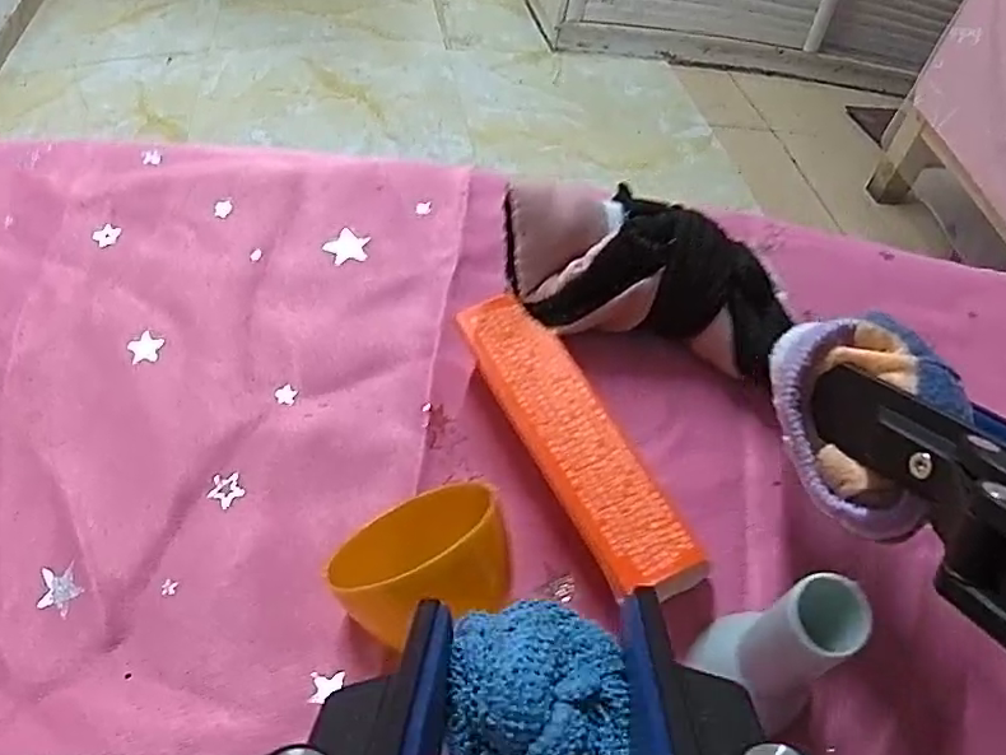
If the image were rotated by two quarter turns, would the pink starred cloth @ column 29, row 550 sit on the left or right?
right

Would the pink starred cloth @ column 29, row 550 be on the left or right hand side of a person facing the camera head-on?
right

